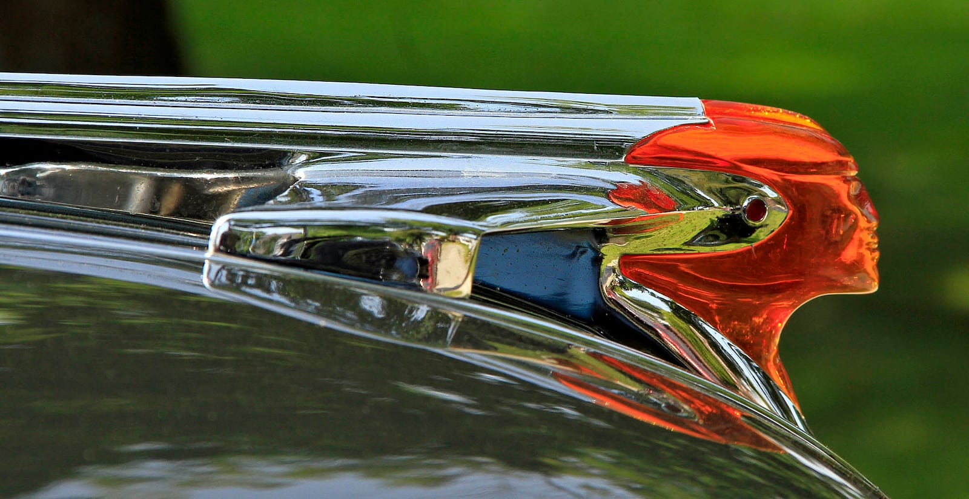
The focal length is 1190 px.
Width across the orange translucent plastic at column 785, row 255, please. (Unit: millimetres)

About 72mm, judging by the image.

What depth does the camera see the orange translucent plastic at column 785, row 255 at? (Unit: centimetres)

It's 32.9cm away.

